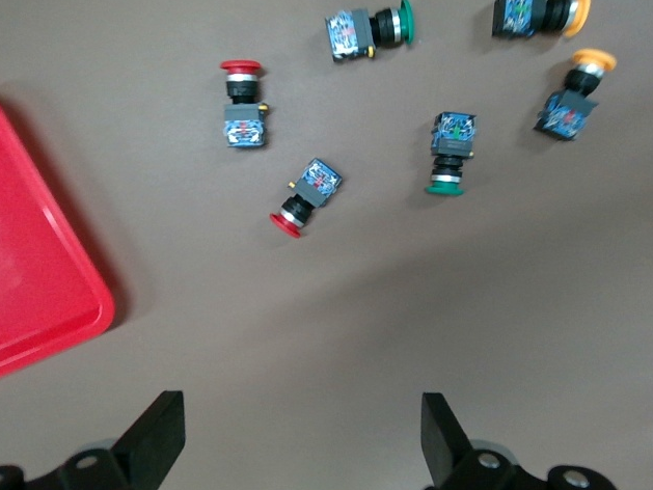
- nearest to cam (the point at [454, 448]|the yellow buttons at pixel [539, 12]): point at [454, 448]
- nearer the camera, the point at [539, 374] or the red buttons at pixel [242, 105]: red buttons at pixel [242, 105]
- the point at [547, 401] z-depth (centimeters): 48.1
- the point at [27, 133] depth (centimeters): 40.1
